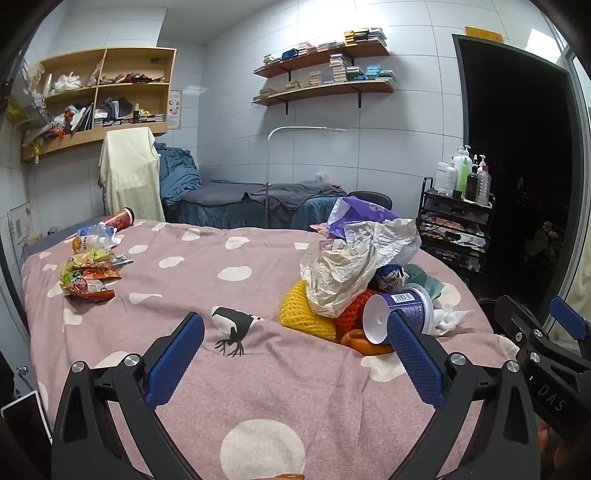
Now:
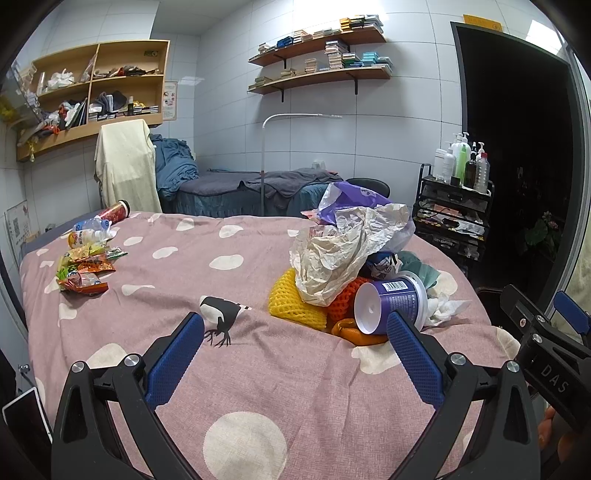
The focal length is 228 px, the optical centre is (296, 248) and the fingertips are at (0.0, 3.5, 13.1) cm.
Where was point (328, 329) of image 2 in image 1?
[338, 340]
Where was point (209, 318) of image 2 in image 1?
[222, 328]
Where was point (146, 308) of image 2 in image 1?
[155, 317]
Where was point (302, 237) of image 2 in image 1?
[312, 250]
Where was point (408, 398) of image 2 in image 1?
[418, 403]
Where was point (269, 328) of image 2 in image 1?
[282, 338]
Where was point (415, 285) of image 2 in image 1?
[421, 296]
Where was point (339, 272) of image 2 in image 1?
[349, 285]
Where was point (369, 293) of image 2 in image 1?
[377, 304]
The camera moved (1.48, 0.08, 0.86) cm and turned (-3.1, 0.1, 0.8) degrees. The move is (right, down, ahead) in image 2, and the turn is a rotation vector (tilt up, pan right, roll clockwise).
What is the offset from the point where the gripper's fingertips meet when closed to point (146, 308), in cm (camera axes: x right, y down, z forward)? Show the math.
Same point in image 1: (155, 317)
Lens distortion: too large to triangulate
Depth by eye ~ 27.4 cm
Right of the camera ~ -22.2 cm
Down from the camera ~ 8.9 cm
From the fingertips = (right, down, depth) - fingertips = (-22.2, 8.9, 27.4) - (0.0, 3.5, 13.1) = (-22.2, 5.4, 14.3) cm
Would the fingertips close on that exact spot? no
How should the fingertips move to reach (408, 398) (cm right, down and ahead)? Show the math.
Same point in image 1: (418, 403)
Lens distortion: too large to triangulate
Depth by eye ~ 14.5 cm
Right of the camera ~ 9.6 cm
Down from the camera ~ 12.9 cm
From the fingertips = (right, down, depth) - fingertips = (9.6, 12.9, 14.5) - (0.0, 3.5, 13.1) = (9.6, 9.4, 1.4) cm
Would the fingertips close on that exact spot? no
